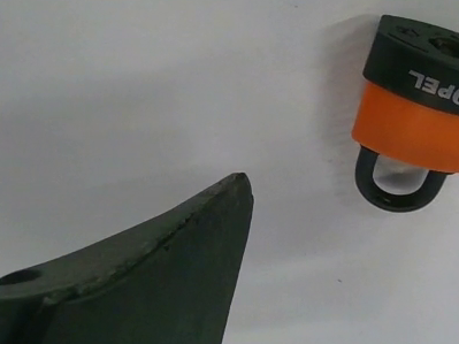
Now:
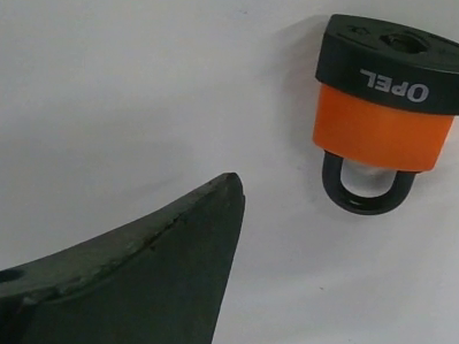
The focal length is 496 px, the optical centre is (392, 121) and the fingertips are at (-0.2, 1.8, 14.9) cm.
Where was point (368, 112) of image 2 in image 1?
[411, 112]
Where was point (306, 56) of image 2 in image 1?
[350, 53]
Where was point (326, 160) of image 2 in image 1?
[361, 156]
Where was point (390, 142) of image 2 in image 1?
[428, 142]
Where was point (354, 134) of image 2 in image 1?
[394, 132]
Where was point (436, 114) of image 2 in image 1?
out of view
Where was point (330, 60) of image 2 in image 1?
[379, 59]
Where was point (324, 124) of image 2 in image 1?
[365, 121]
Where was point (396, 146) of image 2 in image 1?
[433, 147]
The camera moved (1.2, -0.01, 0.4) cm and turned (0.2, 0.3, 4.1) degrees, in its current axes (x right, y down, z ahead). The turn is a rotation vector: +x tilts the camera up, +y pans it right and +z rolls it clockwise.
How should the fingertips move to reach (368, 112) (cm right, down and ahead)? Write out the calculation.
Match in image 1: (411, 112)
Lens distortion: small
Without the rotation = (411, 112) rotated by (-0.2, -0.3, -4.1) degrees = (408, 112)
Disparity in x = 408 - 368 = 40 px
Pixels from centre = 408 - 392 = 16 px
Depth = (focal length · move right - pixels from centre · move ahead) / disparity = (496 · 1.2 - 16 · 0.4) / 40 = (595.2 - 6.4) / 40 = 588.8 / 40 = 14.7 cm
Right of the camera = (x - centre x) · depth / focal length = (368 - 392) · 14.7 / 496 = -0.7 cm
Down from the camera = (y - centre y) · depth / focal length = (112 - 121) · 14.7 / 496 = -0.3 cm
Offset = (right, down, depth) - fingertips = (-0.7, -0.3, 14.7) - (-0.2, 1.8, 14.9) = (-0.5, -2.1, -0.2) cm
Between the fingers? maybe
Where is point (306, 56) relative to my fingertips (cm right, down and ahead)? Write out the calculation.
Match in image 1: (350, 53)
Lens distortion: small
Without the rotation = (350, 53) rotated by (-0.2, -0.3, -4.1) degrees = (343, 58)
Disparity in x = 343 - 306 = 37 px
Pixels from centre = 343 - 392 = -49 px
Depth = (focal length · move right - pixels from centre · move ahead) / disparity = (496 · 1.2 - (-49) · 0.4) / 37 = (595.2 - (-19.6)) / 37 = 614.8 / 37 = 16.6 cm
Right of the camera = (x - centre x) · depth / focal length = (306 - 392) · 16.6 / 496 = -2.9 cm
Down from the camera = (y - centre y) · depth / focal length = (56 - 121) · 16.6 / 496 = -2.2 cm
Offset = (right, down, depth) - fingertips = (-2.9, -2.2, 16.6) - (-0.2, 1.8, 14.9) = (-2.7, -4.0, 1.7) cm
Between the fingers? no
